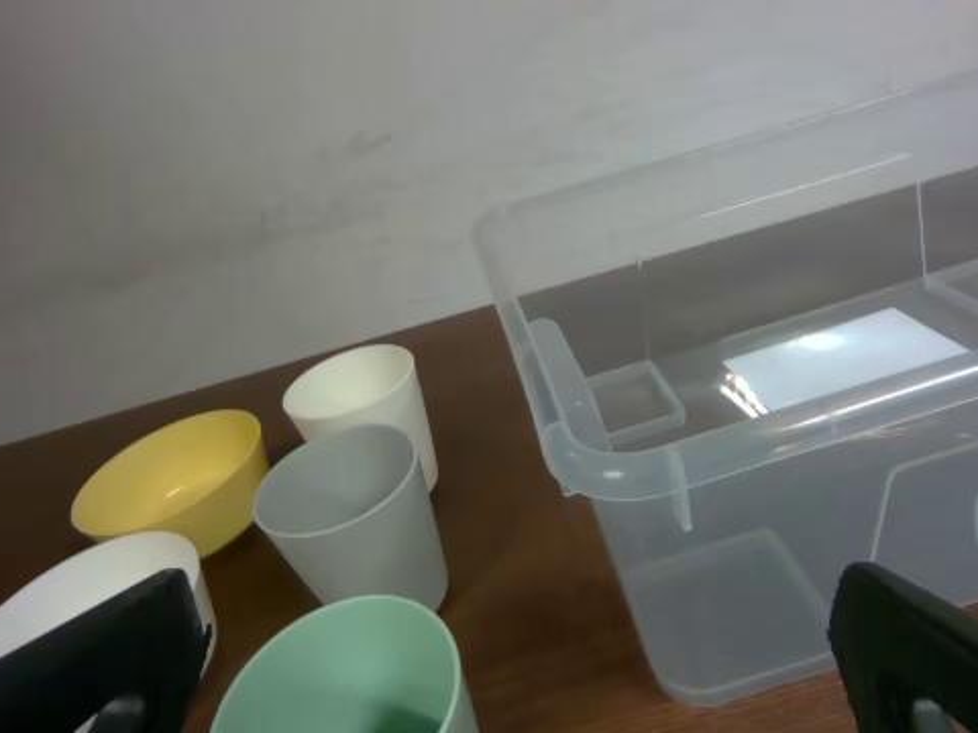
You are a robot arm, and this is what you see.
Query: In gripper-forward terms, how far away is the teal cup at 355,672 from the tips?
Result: About 9.1 cm
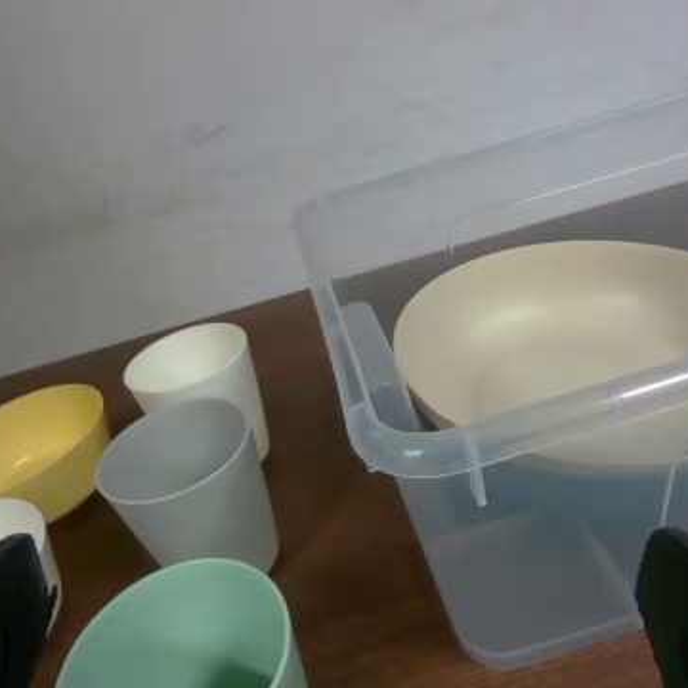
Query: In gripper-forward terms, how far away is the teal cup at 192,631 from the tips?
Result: About 9.1 cm
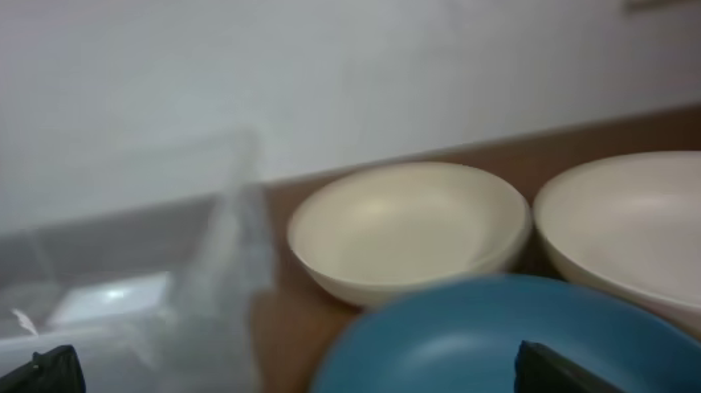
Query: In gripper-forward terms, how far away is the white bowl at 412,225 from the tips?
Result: About 33.0 cm
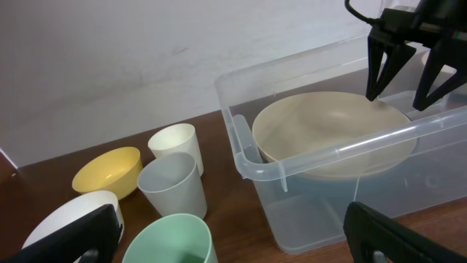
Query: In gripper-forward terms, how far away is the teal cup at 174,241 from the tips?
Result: About 9.1 cm
